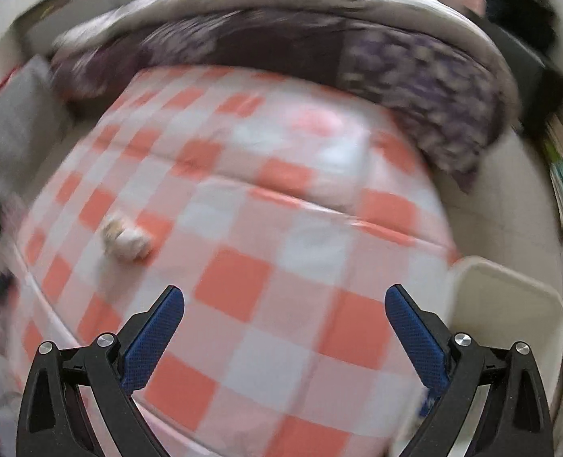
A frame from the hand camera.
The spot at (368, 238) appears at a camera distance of 213 millimetres.
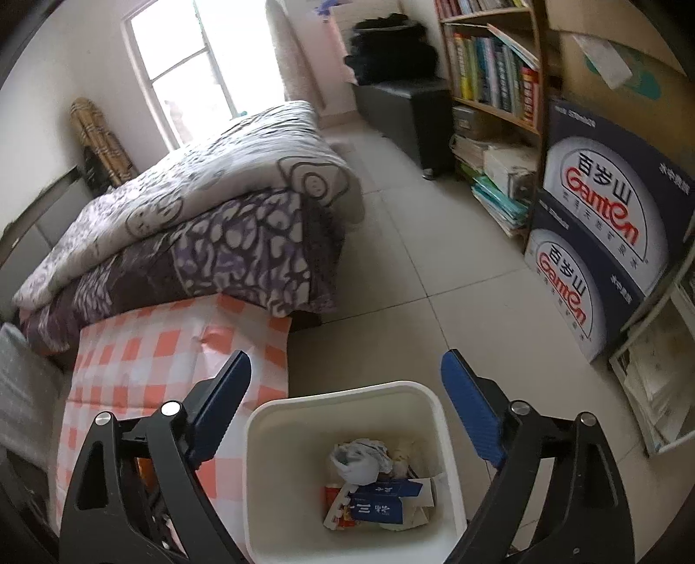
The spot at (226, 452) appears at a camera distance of 248 millimetres.
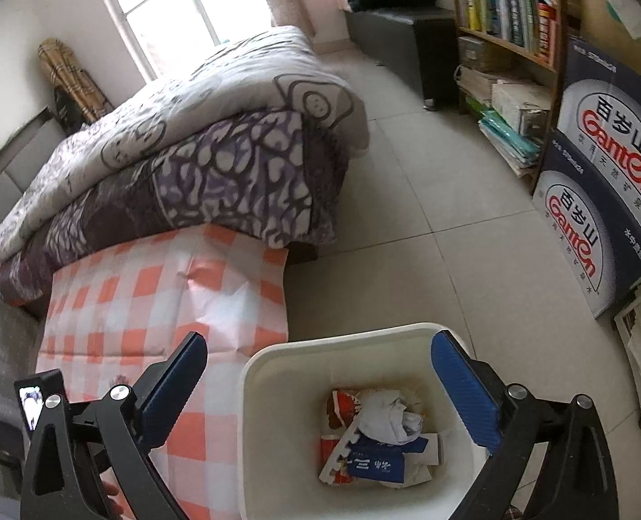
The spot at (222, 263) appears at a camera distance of 386 millimetres.
